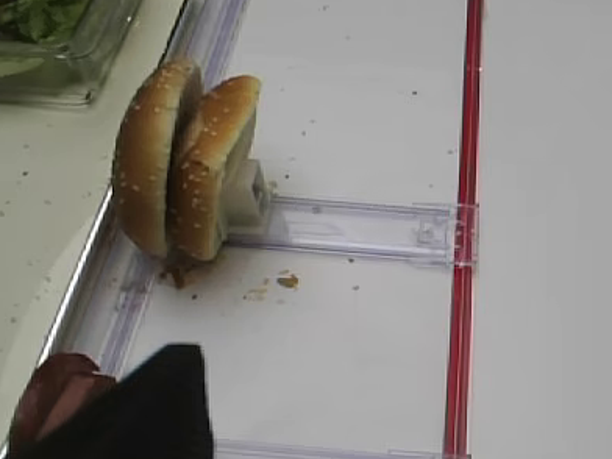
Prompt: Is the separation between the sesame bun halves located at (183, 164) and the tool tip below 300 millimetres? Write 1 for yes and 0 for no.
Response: 1

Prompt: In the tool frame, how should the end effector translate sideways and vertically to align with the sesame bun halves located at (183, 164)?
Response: left: 103 millimetres, down: 38 millimetres

